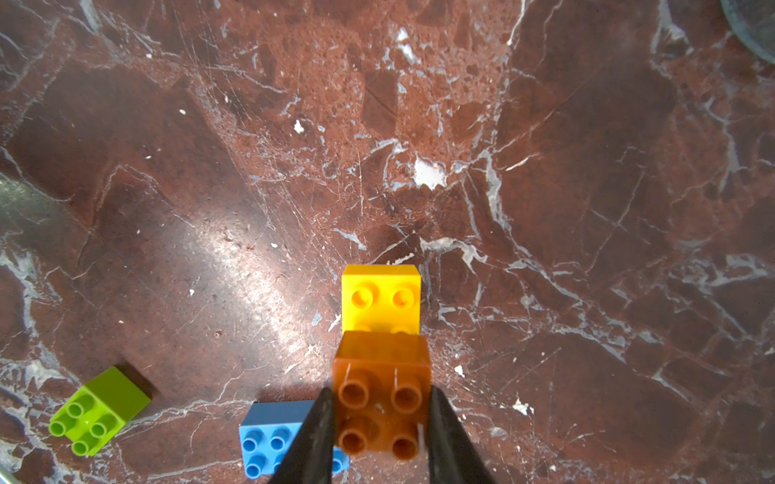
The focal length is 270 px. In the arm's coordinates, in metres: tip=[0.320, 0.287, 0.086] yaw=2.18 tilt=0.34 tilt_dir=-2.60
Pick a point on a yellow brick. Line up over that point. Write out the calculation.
Yellow brick: at (380, 289)
Spot straight below the gripper: (380, 399)
Offset right in the image: about 0.001 m
Offset up in the image: about 0.031 m
Image right, in the arm's axes = (cos(yaw), sin(yaw)) = (cos(2.18), sin(2.18)) = (-0.572, 0.820)
Image up, in the arm's axes = (-sin(yaw), cos(yaw)) = (-0.820, -0.572)
Move = offset right * image right + offset up * image up = 0.001 * (-0.572, 0.820) + 0.031 * (-0.820, -0.572) = (-0.026, -0.017) m
Target = tip + move = (0.320, 0.287) + (-0.026, -0.017) = (0.294, 0.270) m
Length of the move = sqrt((-0.026)^2 + (-0.017)^2) = 0.031 m
Lined up to begin with (within 0.02 m)? 0.031 >= 0.02, so no
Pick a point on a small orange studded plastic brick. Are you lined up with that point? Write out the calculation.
Small orange studded plastic brick: at (380, 361)
Spot straight below the gripper: (380, 399)
Offset right in the image: about 0.000 m
Offset up in the image: about 0.016 m
Image right, in the arm's axes = (cos(yaw), sin(yaw)) = (cos(2.18), sin(2.18)) = (-0.572, 0.820)
Image up, in the arm's axes = (-sin(yaw), cos(yaw)) = (-0.820, -0.572)
Move = offset right * image right + offset up * image up = 0.000 * (-0.572, 0.820) + 0.016 * (-0.820, -0.572) = (-0.013, -0.009) m
Target = tip + move = (0.320, 0.287) + (-0.013, -0.009) = (0.307, 0.278) m
Length of the move = sqrt((-0.013)^2 + (-0.009)^2) = 0.016 m
Lined up (within 0.02 m)? 0.016 < 0.02, so yes
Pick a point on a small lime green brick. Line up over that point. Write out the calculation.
Small lime green brick: at (109, 400)
Spot straight below the gripper: (380, 399)
Offset right in the image: about -0.158 m
Offset up in the image: about -0.046 m
Image right, in the arm's axes = (cos(yaw), sin(yaw)) = (cos(2.18), sin(2.18)) = (-0.572, 0.820)
Image up, in the arm's axes = (-sin(yaw), cos(yaw)) = (-0.820, -0.572)
Move = offset right * image right + offset up * image up = -0.158 * (-0.572, 0.820) + (-0.046) * (-0.820, -0.572) = (0.128, -0.103) m
Target = tip + move = (0.320, 0.287) + (0.128, -0.103) = (0.448, 0.184) m
Length of the move = sqrt(0.128^2 + (-0.103)^2) = 0.164 m
Lined up to begin with (within 0.02 m)? 0.164 >= 0.02, so no
